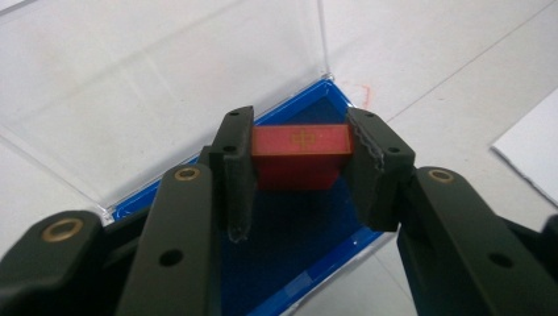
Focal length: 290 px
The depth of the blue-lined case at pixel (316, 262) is 0.127 m.
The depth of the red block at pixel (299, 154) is 0.100 m.
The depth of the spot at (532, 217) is 0.146 m.
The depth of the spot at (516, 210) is 0.148 m.
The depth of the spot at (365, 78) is 0.180 m.
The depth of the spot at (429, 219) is 0.066 m.
